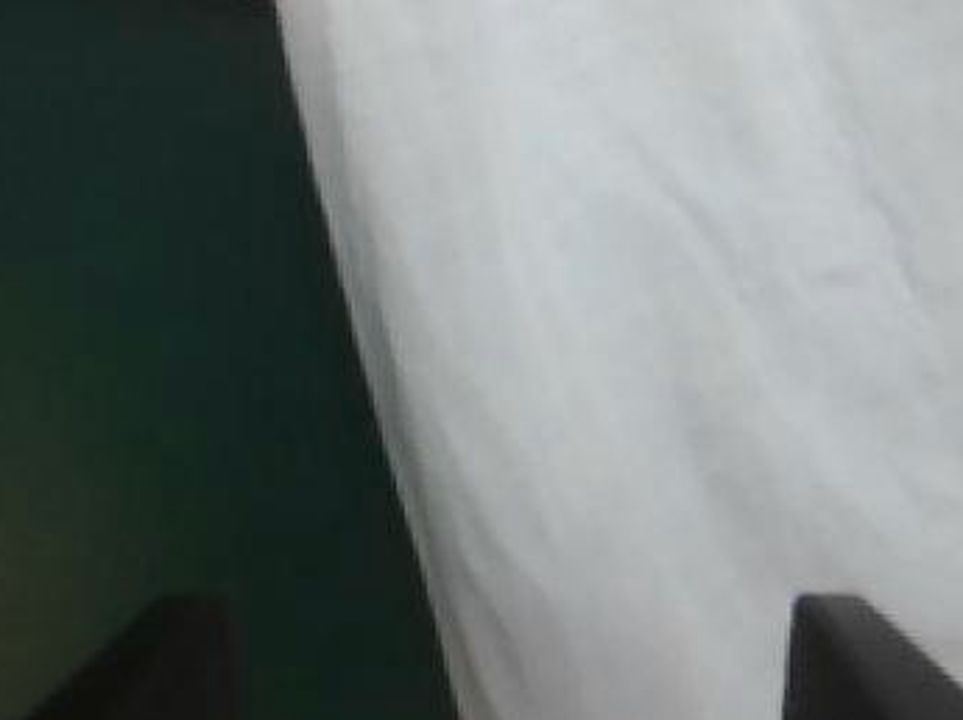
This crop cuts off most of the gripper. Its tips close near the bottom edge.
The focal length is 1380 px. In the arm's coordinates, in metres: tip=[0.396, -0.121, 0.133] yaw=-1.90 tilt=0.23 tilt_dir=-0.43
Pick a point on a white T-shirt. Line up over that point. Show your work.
White T-shirt: at (863, 146)
Spot straight below the gripper: (513, 560)
Error right in the picture ~ 0.043 m
Error up in the picture ~ 0.045 m
Picture right, in the arm's axes = (cos(yaw), sin(yaw)) = (cos(-1.90), sin(-1.90)) = (-0.323, -0.946)
Picture up, in the arm's axes = (-sin(yaw), cos(yaw)) = (0.946, -0.323)
Move = error right * picture right + error up * picture up = 0.043 * (-0.323, -0.946) + 0.045 * (0.946, -0.323) = (0.029, -0.055) m
Target = tip + move = (0.396, -0.121) + (0.029, -0.055) = (0.425, -0.176) m
Length of the move = sqrt(0.029**2 + (-0.055)**2) = 0.062 m
Lined up before the move (within 0.02 m)? 0.062 >= 0.02, so no
